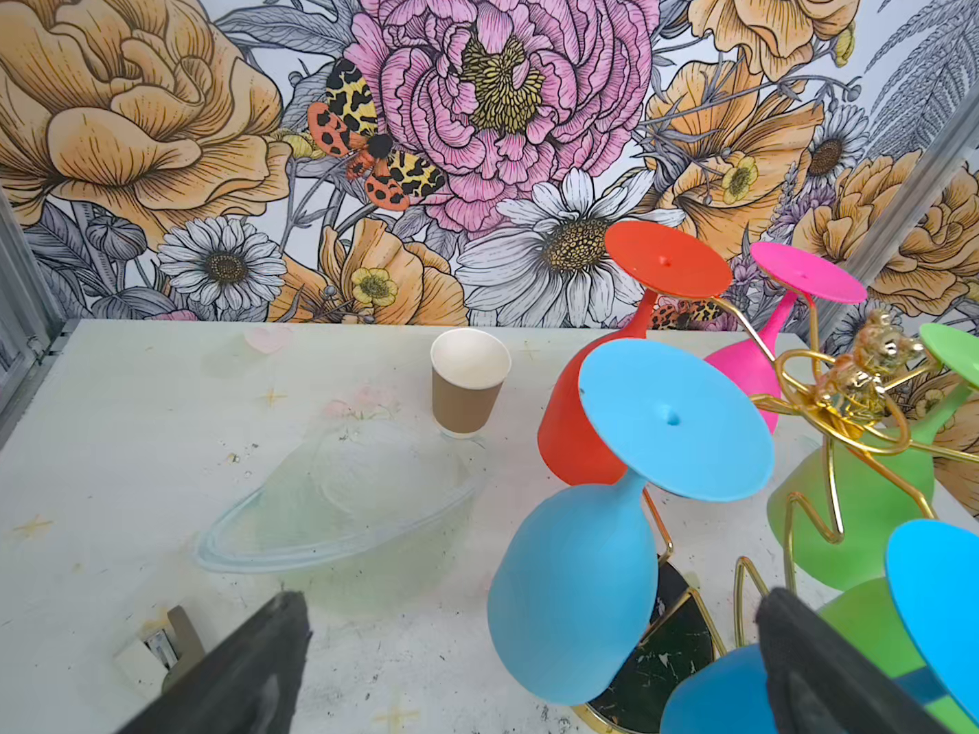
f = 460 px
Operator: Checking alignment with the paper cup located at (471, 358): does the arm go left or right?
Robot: Relative to my fingers, the paper cup located at (471, 358) is on my left.
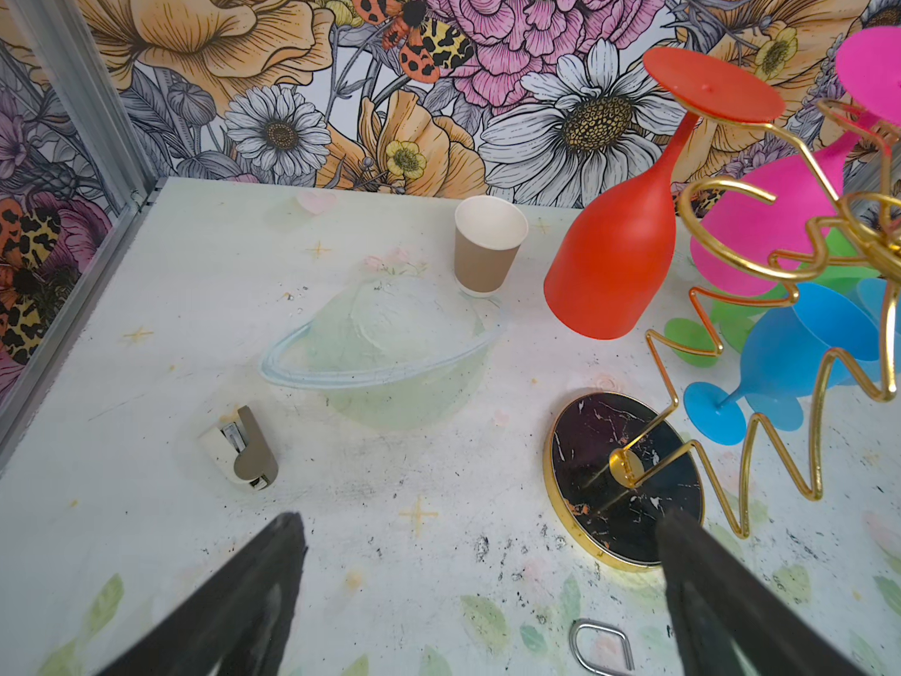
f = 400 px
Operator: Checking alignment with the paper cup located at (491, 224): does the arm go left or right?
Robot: Relative to my fingers, the paper cup located at (491, 224) is on my right.
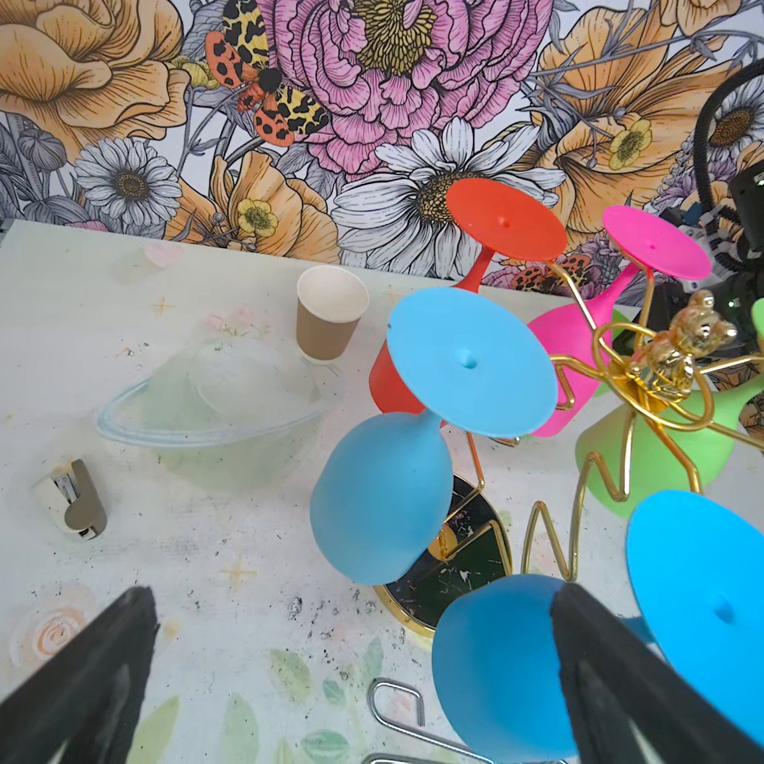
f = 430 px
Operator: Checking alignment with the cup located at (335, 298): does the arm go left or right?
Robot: Relative to my fingers, the cup located at (335, 298) is on my left.
